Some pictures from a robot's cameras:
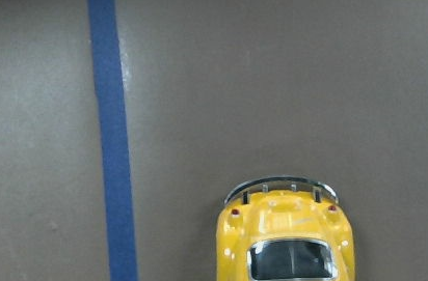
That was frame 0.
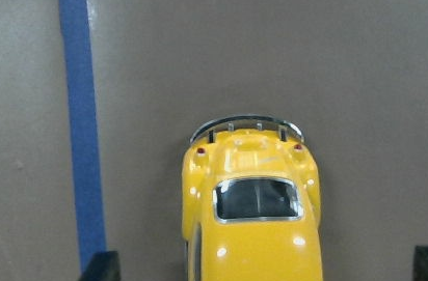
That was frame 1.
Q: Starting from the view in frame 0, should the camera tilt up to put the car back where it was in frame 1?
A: no
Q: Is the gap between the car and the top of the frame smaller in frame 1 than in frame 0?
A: yes
